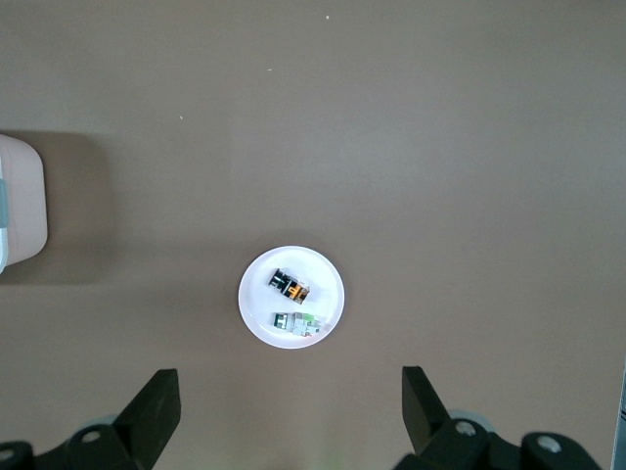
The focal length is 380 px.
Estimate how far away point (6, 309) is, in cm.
65.6
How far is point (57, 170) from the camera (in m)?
0.632
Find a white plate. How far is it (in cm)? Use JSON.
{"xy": [261, 301], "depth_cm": 67.3}
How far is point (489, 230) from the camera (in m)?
0.682
